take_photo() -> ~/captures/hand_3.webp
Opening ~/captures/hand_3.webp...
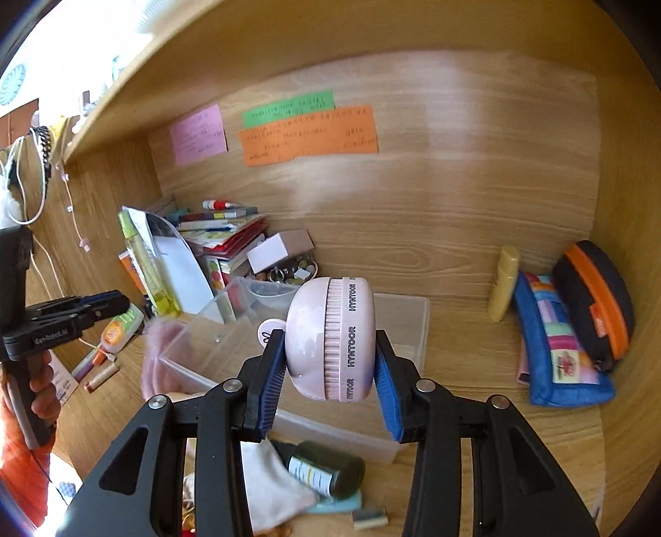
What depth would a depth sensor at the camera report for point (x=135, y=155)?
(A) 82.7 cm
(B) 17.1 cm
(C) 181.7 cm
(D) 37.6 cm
(D) 37.6 cm
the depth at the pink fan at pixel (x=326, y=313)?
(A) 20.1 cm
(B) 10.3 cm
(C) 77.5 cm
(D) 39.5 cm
(B) 10.3 cm
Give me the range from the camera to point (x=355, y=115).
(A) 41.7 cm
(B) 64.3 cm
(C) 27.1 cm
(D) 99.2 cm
(C) 27.1 cm
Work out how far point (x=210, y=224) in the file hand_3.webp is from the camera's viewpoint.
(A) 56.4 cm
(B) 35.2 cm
(B) 35.2 cm
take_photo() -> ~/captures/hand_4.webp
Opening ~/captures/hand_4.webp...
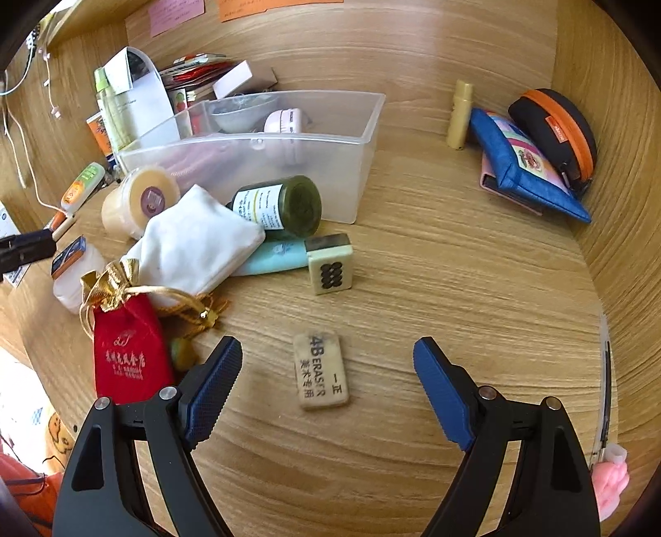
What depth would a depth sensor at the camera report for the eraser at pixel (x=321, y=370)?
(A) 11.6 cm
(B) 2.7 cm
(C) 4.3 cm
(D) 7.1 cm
(A) 11.6 cm
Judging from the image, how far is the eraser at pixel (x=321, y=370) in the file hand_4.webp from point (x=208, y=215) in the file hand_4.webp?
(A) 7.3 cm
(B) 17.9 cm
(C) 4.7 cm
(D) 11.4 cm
(D) 11.4 cm
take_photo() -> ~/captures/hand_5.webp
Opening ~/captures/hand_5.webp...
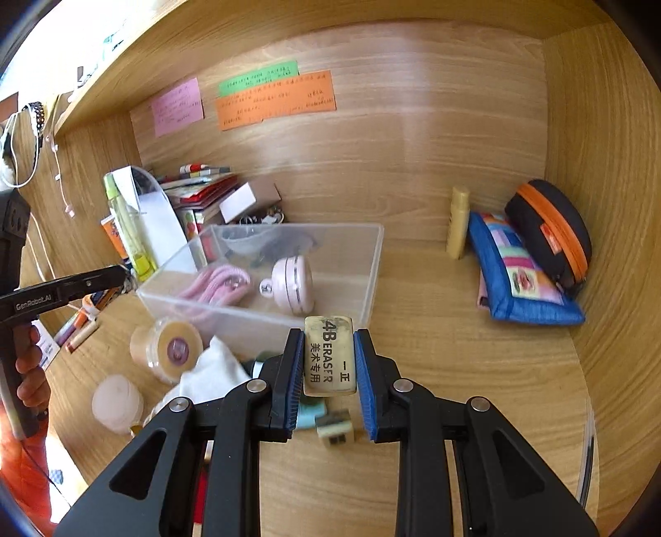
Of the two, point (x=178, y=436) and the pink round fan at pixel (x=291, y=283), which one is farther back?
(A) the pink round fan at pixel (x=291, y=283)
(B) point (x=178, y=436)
(A) the pink round fan at pixel (x=291, y=283)
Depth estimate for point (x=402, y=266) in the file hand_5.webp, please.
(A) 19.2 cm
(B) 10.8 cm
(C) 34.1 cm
(C) 34.1 cm
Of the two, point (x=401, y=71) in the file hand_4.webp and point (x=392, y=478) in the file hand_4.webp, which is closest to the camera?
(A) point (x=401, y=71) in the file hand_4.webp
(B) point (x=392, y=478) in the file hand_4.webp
(B) point (x=392, y=478) in the file hand_4.webp
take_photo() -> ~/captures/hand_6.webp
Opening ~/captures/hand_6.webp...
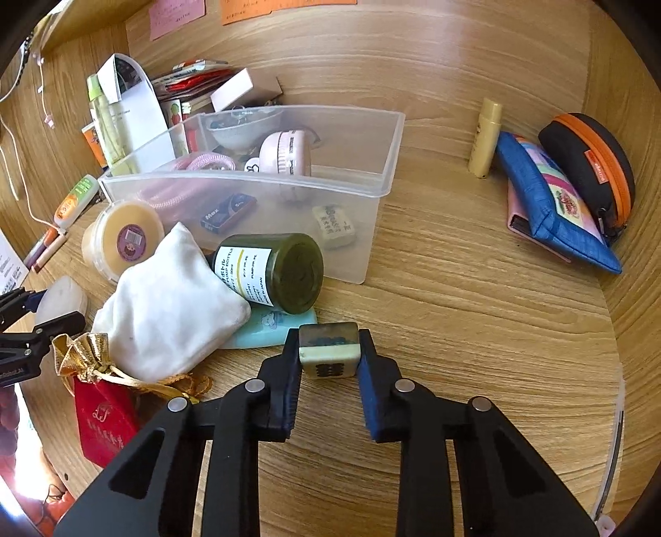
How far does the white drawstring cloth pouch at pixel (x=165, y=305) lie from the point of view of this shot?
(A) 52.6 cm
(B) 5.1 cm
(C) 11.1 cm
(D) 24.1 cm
(C) 11.1 cm
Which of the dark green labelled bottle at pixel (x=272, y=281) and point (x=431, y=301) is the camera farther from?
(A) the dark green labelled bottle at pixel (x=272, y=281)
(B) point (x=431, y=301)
(B) point (x=431, y=301)
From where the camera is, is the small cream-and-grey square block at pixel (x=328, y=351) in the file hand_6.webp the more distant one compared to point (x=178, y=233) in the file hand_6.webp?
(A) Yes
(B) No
(B) No
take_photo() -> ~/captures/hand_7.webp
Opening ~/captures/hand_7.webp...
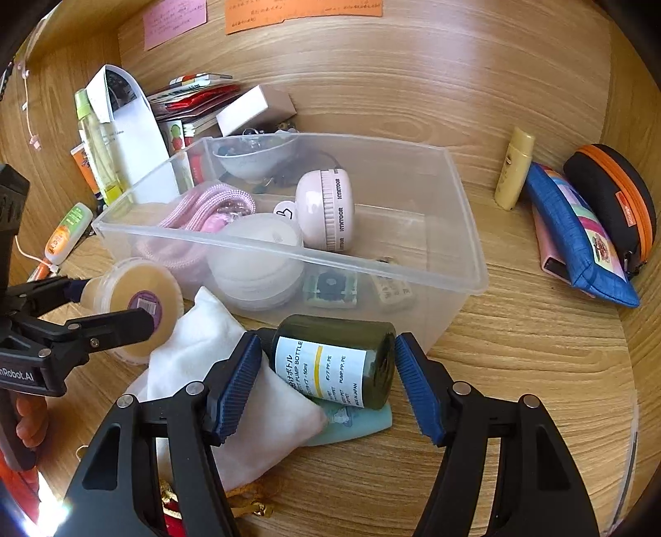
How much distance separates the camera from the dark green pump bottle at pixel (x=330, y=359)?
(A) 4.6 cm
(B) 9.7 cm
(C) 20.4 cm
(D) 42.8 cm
(B) 9.7 cm
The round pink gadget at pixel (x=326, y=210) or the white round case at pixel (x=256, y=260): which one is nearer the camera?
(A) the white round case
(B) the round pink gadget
(A) the white round case
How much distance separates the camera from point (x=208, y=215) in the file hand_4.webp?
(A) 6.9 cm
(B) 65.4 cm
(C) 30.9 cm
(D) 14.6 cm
(D) 14.6 cm
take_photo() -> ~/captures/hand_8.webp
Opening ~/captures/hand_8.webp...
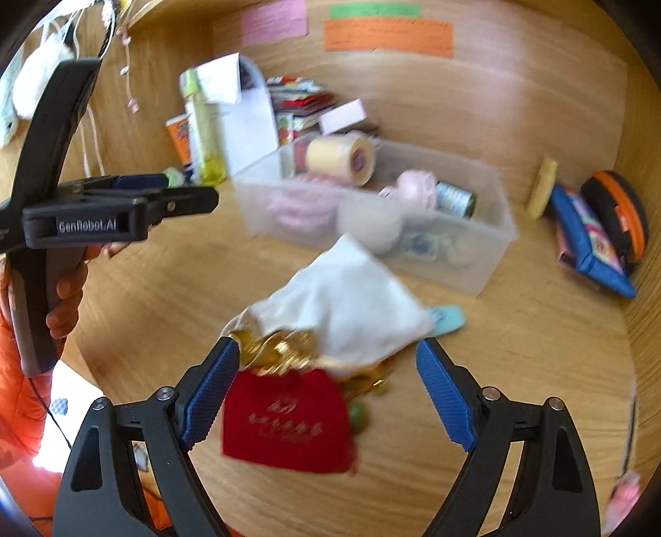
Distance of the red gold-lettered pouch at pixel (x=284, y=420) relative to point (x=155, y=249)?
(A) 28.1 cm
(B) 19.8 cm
(A) 28.1 cm
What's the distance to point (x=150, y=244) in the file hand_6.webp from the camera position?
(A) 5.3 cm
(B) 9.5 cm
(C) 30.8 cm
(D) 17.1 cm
(D) 17.1 cm
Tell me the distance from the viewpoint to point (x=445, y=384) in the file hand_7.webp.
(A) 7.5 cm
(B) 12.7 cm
(A) 7.5 cm
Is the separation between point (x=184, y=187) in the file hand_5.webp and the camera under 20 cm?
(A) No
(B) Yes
(A) No
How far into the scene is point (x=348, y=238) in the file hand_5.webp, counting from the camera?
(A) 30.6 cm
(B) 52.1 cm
(A) 30.6 cm
